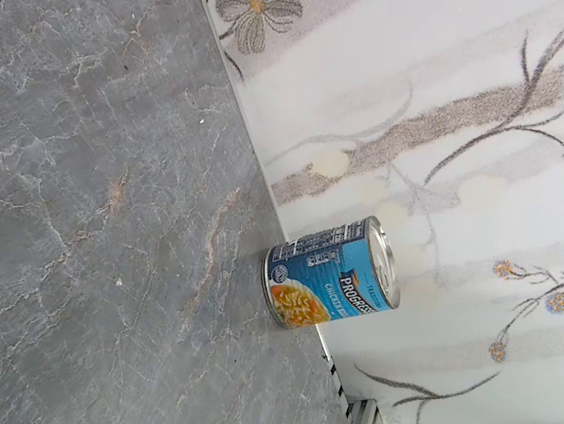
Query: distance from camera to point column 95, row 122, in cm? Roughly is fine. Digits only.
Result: 31
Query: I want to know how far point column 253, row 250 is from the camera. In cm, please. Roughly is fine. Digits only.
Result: 47
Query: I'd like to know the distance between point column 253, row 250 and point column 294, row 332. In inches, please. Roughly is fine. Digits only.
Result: 4
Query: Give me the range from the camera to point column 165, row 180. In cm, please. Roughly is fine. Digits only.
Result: 36
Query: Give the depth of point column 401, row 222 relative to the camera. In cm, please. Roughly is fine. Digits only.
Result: 60
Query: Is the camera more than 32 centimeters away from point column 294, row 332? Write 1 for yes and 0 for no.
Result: 1
